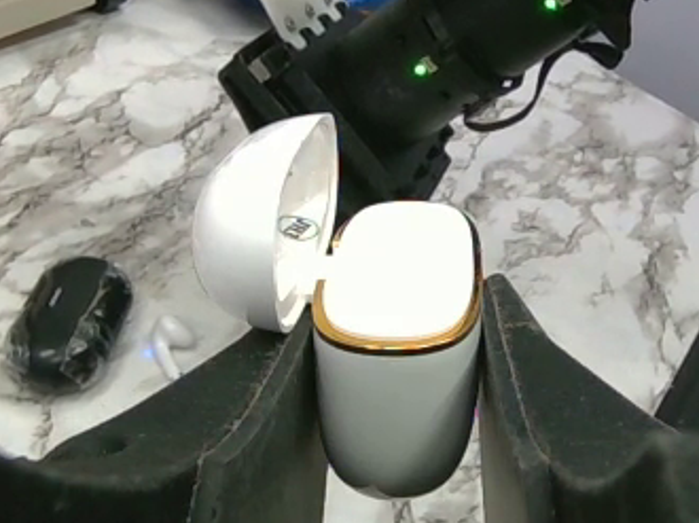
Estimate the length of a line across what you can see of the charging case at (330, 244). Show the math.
Physical size ~ 5.0 cm
Endpoints: (252, 136), (468, 435)
Size in the image = sqrt((468 - 252)**2 + (435 - 136)**2) = 369 px
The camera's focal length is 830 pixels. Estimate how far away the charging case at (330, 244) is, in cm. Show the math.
Distance = focal length * physical size / size in the image = 830 * 5.0 / 369 = 11.2 cm
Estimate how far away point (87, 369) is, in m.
0.327
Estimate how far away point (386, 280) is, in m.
0.113
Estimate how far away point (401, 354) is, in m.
0.100
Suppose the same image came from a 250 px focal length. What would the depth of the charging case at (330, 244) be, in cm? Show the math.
Distance = focal length * physical size / size in the image = 250 * 5.0 / 369 = 3.4 cm
